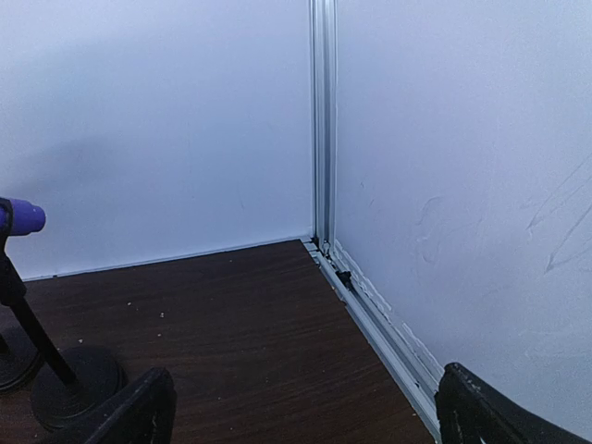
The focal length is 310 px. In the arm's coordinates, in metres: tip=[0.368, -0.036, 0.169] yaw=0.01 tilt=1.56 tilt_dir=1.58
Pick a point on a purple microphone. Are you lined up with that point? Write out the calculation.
Purple microphone: pixel (28, 216)
Where the gripper would land if lowered straight down: below the picture
Gap right in the picture ~ -0.177 m
Gap up in the picture ~ 0.077 m
Picture right, in the arm's axes = (cos(yaw), sin(yaw)) = (cos(0.01), sin(0.01)) = (1.000, 0.010)
Picture up, in the arm's axes = (-sin(yaw), cos(yaw)) = (-0.010, 1.000)
Move = gap right * picture right + gap up * picture up = -0.177 * (1.000, 0.010) + 0.077 * (-0.010, 1.000) = (-0.178, 0.075) m
New position = tip + move = (0.368, -0.036) + (-0.178, 0.075) = (0.190, 0.039) m
Length of the move = sqrt((-0.178)**2 + 0.075**2) = 0.193 m
Lined up (within 0.02 m)? 0.193 >= 0.02, so no
